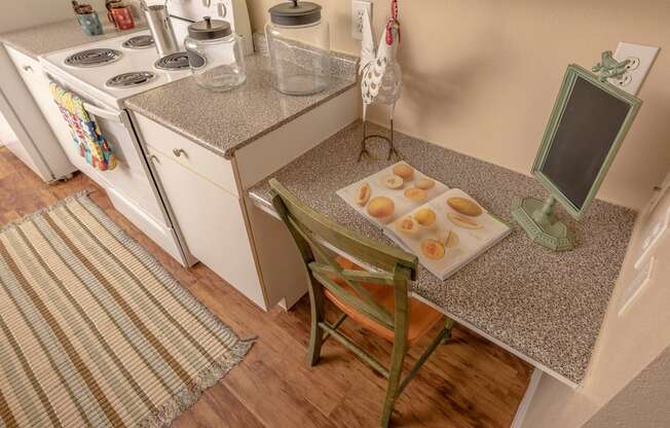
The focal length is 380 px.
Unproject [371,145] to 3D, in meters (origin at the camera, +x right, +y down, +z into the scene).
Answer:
(0.13, -0.24, 1.34)

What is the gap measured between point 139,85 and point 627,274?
156 centimetres

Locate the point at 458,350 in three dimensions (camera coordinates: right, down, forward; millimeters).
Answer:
(494, 543, 1515)

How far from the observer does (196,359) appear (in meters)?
1.52

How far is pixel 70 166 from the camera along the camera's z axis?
245 cm

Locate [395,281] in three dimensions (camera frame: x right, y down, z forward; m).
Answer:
(0.11, 0.13, 0.72)

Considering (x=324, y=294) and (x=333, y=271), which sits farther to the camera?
(x=324, y=294)

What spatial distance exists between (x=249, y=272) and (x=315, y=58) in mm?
848

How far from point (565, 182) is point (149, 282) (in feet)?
5.74

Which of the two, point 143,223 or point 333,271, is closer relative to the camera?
point 333,271

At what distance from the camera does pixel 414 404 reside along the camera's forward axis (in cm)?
137

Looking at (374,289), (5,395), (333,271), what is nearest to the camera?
(333,271)

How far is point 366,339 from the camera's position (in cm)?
156

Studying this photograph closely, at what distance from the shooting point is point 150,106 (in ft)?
4.18

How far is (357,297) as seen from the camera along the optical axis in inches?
41.7

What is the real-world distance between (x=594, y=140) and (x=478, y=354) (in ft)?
3.32

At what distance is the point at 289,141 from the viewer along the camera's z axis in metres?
1.23

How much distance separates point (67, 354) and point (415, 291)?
151 centimetres

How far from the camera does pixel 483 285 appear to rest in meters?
0.84

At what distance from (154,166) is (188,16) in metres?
0.66

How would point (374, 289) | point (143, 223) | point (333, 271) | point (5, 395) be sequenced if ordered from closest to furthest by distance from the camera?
point (333, 271)
point (374, 289)
point (5, 395)
point (143, 223)

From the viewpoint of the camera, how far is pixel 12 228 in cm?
212

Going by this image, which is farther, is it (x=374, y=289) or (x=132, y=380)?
(x=132, y=380)
